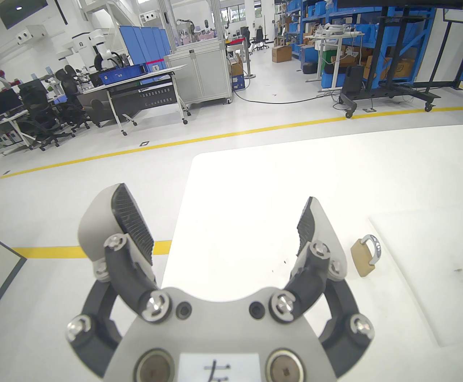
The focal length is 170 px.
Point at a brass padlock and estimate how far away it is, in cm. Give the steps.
Location: (364, 262)
Opposite edges: (359, 239), (374, 268)
Size in the image = sqrt((374 - 359)^2 + (268 - 239)^2) = 33 px
Real size ≈ 4.2 cm
Distance = focal length * real size / size in the image = 170 * 4.2 / 33 = 21.6 cm
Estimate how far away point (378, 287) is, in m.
0.228
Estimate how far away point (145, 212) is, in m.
1.432
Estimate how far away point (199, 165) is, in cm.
49.4
